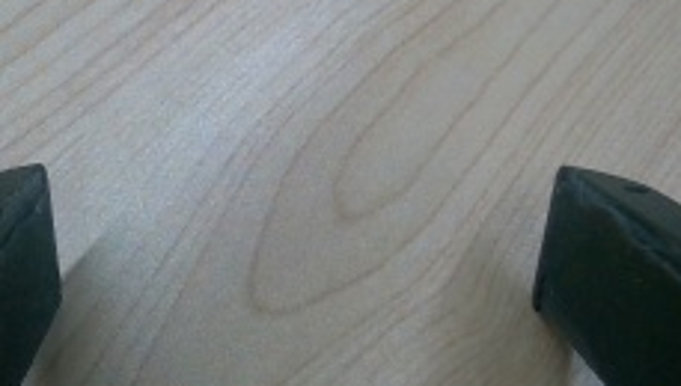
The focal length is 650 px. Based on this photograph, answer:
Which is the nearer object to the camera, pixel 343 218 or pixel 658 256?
pixel 658 256

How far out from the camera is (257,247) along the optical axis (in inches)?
4.14

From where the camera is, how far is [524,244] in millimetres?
112

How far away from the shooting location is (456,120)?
122 mm

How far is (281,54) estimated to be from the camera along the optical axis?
123 mm

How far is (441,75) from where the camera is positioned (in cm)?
12.6

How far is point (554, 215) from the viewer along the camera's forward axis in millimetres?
97

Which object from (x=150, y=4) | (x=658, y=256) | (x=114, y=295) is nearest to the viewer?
(x=658, y=256)

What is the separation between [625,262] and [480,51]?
6.0 cm

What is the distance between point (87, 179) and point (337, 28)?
56mm

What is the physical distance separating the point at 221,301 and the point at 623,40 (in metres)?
0.094

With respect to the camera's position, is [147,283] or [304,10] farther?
[304,10]

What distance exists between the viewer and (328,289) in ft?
0.345

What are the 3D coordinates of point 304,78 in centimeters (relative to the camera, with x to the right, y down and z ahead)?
(-0.7, -2.1, 12.2)

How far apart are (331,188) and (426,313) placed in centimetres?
2.6

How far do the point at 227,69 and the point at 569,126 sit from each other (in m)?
0.064

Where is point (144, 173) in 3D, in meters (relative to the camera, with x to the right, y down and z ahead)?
(-0.034, -0.003, 0.108)

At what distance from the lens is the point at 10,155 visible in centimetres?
10.6

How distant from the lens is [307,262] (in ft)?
0.347

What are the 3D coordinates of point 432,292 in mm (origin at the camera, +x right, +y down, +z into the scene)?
(15, 16, 108)

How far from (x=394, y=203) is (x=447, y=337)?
0.024 meters

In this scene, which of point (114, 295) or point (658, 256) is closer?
point (658, 256)

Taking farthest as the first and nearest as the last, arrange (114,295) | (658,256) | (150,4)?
(150,4)
(114,295)
(658,256)
